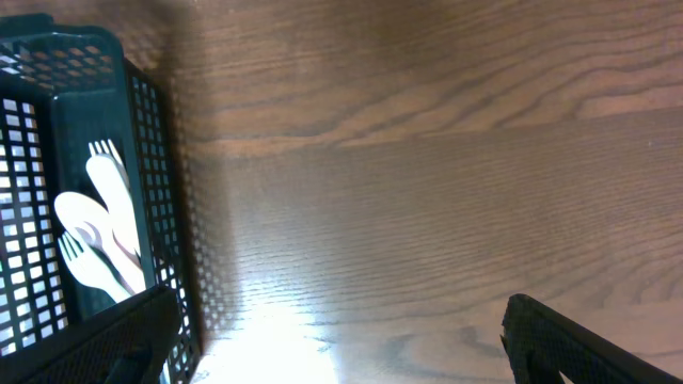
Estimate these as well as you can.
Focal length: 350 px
### How far is the black basket at (79, 99) from where the fingertips are?
approximately 33cm

### How far is the white utensil at (89, 268) from where the fingertips are?
approximately 28cm

